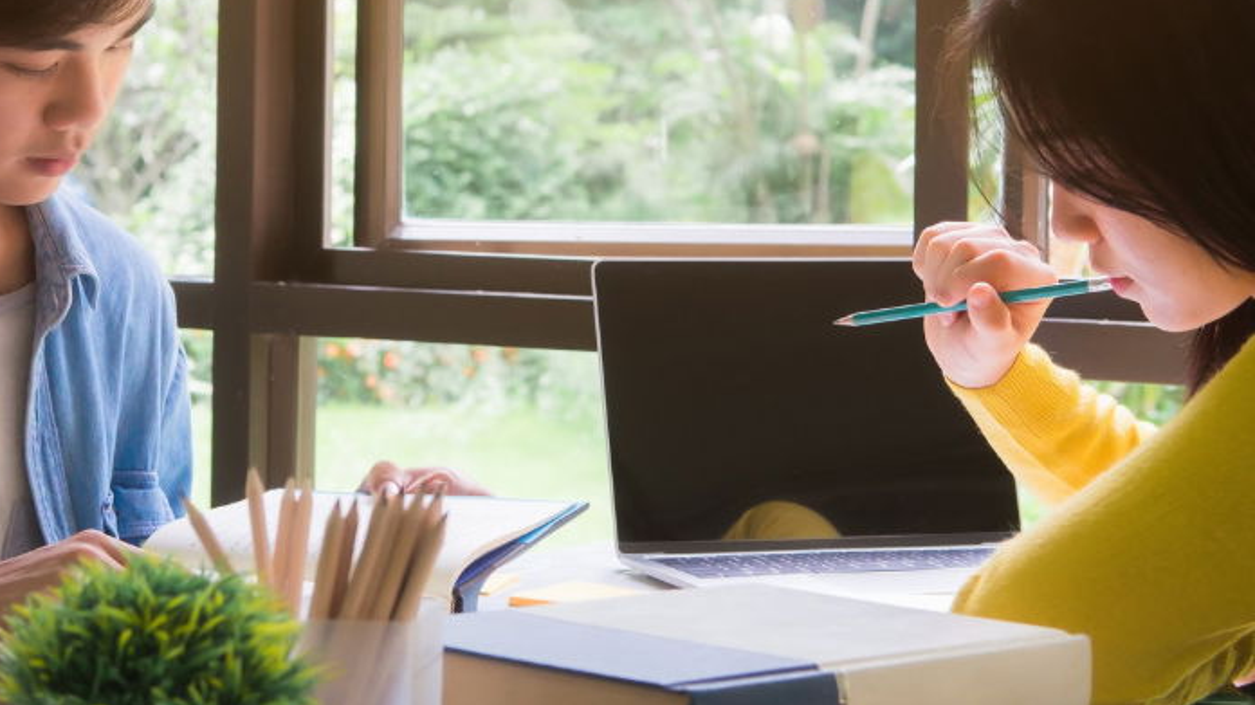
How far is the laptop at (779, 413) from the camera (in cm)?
291.5
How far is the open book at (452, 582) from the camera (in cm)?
266.2
